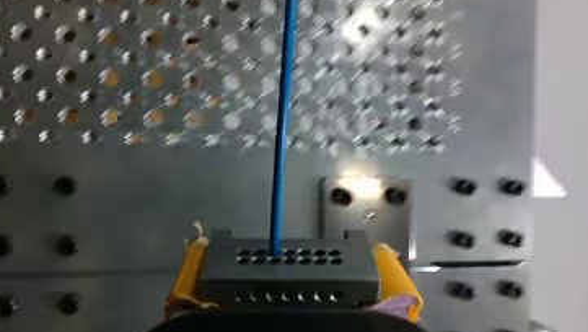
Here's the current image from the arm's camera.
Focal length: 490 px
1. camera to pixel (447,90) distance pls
Around 276mm.
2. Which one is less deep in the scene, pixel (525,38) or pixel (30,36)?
The nearer one is pixel (30,36).
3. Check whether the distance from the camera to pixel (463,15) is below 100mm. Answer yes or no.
no
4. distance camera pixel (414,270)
274mm.
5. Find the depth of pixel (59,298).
It's 240mm away.
